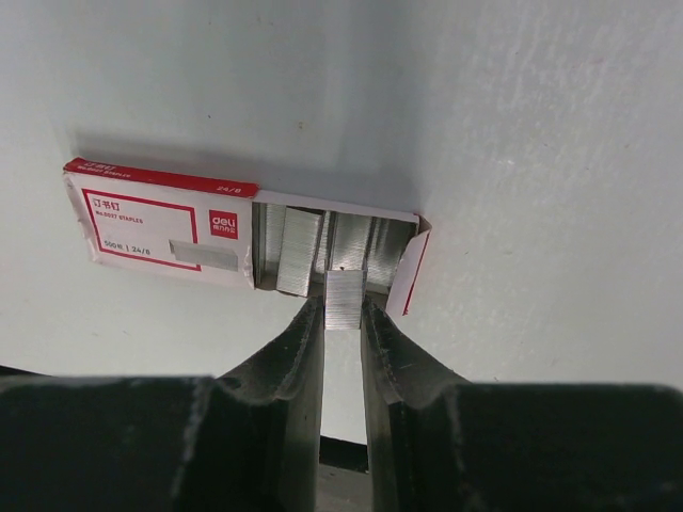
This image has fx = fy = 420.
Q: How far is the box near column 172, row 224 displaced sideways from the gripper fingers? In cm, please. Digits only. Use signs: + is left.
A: 6.0
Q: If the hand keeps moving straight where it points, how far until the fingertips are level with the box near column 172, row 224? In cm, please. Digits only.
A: 2.1
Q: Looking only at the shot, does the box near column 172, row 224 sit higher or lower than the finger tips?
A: higher
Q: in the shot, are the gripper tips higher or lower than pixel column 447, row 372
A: higher
